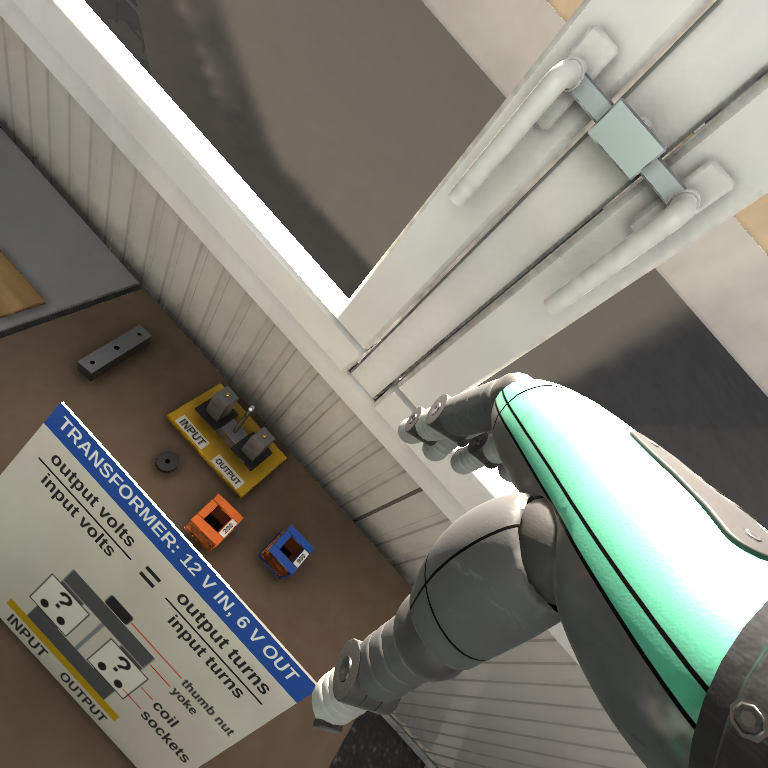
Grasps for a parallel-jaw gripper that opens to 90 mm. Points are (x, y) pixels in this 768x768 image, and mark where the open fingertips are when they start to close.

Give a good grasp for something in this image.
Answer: [[240, 404], [251, 426]]

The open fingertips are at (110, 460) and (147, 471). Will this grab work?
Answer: No

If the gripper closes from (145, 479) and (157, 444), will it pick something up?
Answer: No

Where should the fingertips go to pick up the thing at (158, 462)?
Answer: [[149, 457], [182, 469]]

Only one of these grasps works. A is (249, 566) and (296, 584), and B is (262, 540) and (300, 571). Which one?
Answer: B

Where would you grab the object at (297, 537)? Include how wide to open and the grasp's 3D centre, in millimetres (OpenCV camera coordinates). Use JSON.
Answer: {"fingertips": [[270, 535], [300, 568]], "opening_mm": 79, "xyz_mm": [-172, 294, 747]}

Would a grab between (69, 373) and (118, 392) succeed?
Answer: No

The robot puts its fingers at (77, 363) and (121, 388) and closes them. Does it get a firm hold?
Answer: No

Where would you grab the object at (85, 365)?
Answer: [[97, 342], [140, 363]]

